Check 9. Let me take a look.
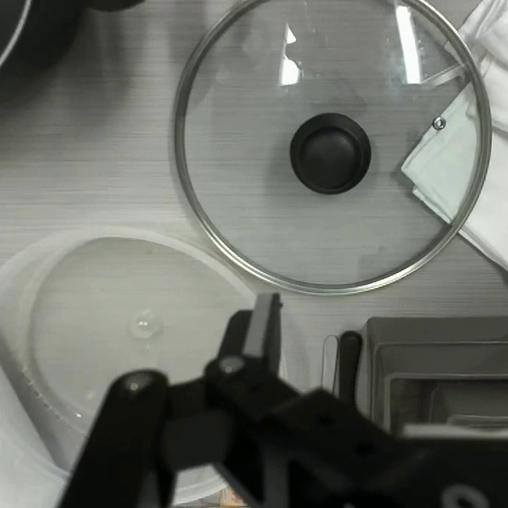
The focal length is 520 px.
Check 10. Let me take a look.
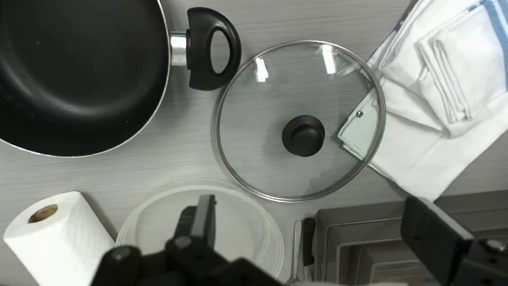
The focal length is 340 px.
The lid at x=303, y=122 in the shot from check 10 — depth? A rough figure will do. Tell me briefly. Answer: 46 cm or so.
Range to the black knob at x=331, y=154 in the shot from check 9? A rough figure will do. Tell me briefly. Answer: Roughly 37 cm.
